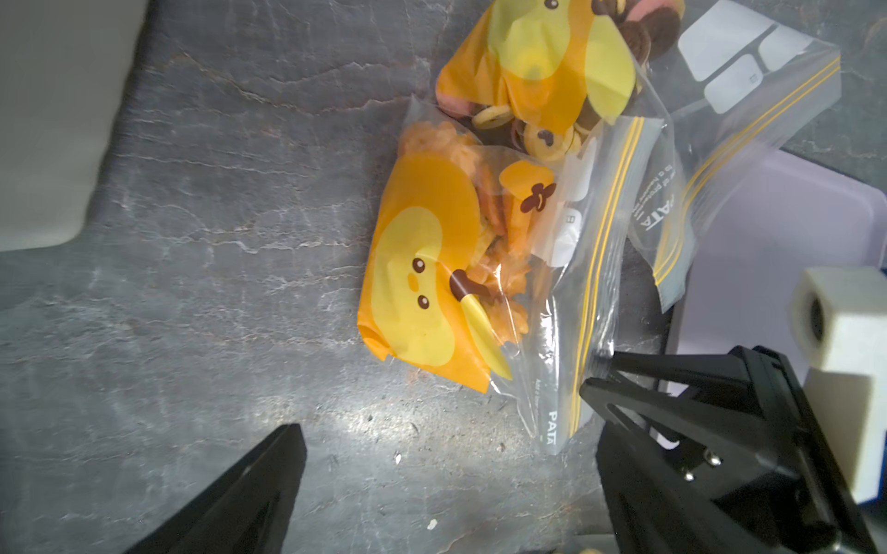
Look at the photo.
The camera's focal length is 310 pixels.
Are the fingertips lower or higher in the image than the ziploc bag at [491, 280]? lower
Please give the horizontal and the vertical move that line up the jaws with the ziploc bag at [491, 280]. 2.4 cm to the right and 0.4 cm up
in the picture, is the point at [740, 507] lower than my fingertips yes
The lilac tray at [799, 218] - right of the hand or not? yes
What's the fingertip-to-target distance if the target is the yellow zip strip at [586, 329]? 11.8 cm
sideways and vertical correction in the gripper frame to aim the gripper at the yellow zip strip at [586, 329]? 8.0 cm to the right and 2.3 cm down
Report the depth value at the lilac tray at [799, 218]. 30.7 cm
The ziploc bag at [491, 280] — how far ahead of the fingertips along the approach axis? 9.0 cm
